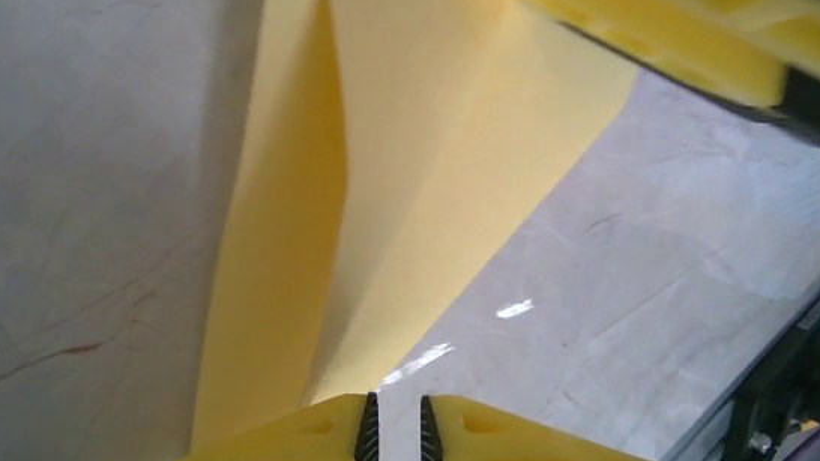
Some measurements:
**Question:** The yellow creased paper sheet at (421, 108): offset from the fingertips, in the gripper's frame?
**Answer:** right: 0.4 centimetres, then up: 4.2 centimetres, then forward: 2.9 centimetres

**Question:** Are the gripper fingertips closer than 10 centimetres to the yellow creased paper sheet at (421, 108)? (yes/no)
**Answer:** yes

